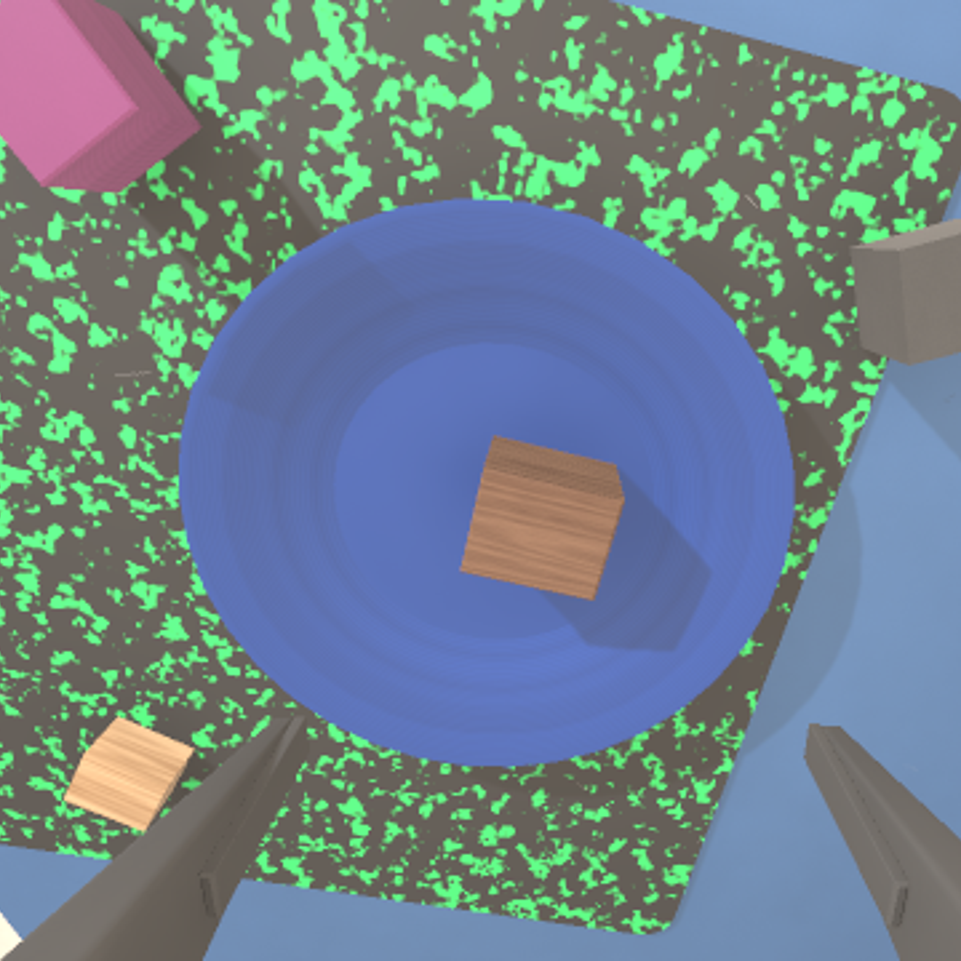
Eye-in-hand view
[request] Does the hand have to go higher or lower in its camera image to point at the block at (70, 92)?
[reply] up
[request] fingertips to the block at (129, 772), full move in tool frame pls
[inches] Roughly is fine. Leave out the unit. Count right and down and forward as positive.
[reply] -7, 5, 5
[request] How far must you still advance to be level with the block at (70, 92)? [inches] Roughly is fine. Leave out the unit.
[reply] 4
